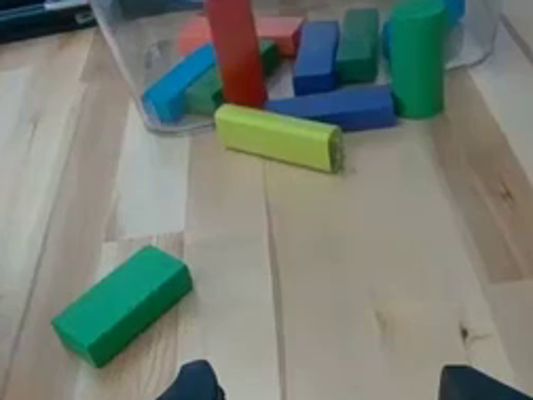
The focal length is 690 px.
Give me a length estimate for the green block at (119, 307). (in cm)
6.2 cm

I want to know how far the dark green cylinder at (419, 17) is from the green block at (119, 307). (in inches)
8.5 in

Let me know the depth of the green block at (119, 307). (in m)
0.302 m

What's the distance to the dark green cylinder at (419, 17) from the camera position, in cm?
35.9 cm

